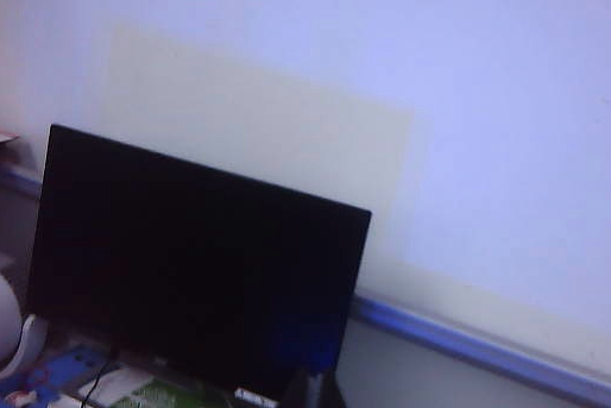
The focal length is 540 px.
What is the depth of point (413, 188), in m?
0.82
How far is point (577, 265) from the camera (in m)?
0.76
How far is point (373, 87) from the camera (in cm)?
82.2
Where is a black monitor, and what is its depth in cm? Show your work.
Position in the image: (193, 269)
Edges: (162, 358), (214, 169)
Span in pixels = sqrt((214 - 162)^2 + (358 - 169)^2) = 196 px
Physical span: about 30.7 cm
Distance from the camera = focal length * physical span / span in pixels = 540 * 30.7 / 196 = 84.6 cm
